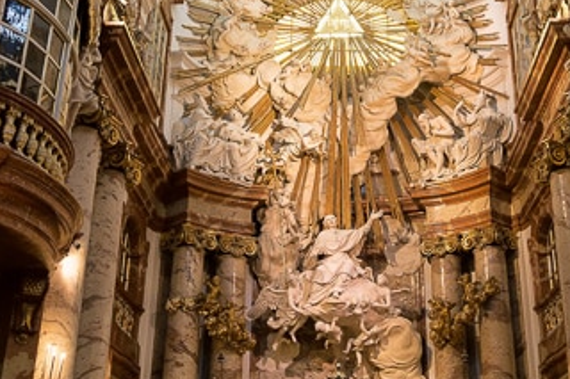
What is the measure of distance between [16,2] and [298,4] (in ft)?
29.6

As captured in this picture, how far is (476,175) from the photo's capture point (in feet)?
50.7

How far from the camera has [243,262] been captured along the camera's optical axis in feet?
53.2

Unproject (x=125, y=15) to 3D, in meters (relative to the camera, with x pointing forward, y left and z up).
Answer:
(12.61, 2.29, 2.52)

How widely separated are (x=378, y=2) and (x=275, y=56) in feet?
7.99

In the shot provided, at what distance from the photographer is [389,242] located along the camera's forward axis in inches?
656

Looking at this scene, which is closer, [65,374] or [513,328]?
[65,374]

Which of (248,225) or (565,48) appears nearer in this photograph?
(565,48)

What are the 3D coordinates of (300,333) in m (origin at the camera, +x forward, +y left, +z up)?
(15.98, -0.29, -2.64)

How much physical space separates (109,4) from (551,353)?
8.01 metres

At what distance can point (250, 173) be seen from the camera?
16728mm

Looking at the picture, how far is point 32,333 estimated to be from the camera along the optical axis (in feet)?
32.7

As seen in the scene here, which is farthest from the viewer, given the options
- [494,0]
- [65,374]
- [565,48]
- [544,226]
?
[494,0]

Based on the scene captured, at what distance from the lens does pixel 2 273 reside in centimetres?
1018

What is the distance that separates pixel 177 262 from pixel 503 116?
6551 millimetres

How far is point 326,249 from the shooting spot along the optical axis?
1627 cm

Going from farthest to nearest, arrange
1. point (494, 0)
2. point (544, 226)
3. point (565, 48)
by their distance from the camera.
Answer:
point (494, 0) > point (544, 226) > point (565, 48)

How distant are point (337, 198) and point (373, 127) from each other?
5.32 feet

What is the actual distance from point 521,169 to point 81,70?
7688mm

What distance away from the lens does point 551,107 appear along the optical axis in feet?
42.6

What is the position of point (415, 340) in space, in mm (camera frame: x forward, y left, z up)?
(15550, -2355, -2713)

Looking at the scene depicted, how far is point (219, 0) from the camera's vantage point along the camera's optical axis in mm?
17992

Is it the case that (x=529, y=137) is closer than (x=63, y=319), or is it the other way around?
(x=63, y=319)
